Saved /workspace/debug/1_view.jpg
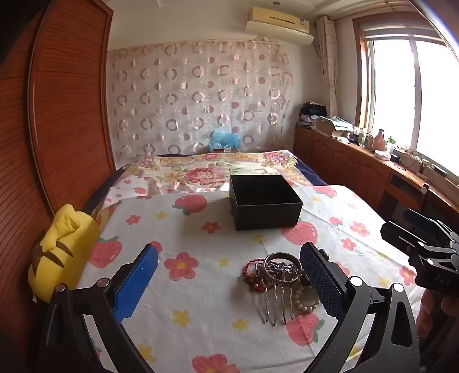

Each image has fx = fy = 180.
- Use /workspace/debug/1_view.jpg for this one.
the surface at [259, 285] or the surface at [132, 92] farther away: the surface at [132, 92]
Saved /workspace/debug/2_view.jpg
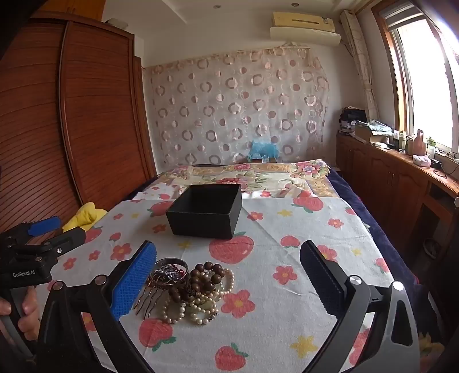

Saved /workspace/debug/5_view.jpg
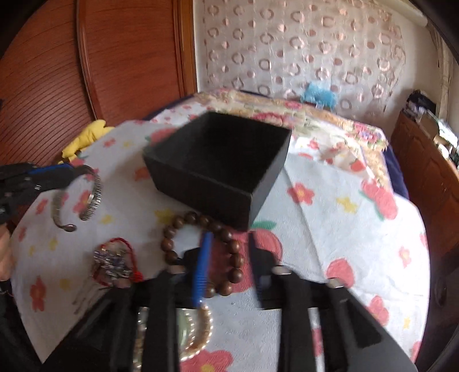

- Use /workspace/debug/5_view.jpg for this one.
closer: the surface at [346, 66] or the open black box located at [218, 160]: the open black box located at [218, 160]
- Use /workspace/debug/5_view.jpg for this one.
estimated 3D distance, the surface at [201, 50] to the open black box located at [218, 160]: 2229 mm
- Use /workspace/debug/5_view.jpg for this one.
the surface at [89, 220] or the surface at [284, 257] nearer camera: the surface at [284, 257]
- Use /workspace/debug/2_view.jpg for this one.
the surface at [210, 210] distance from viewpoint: 427 mm
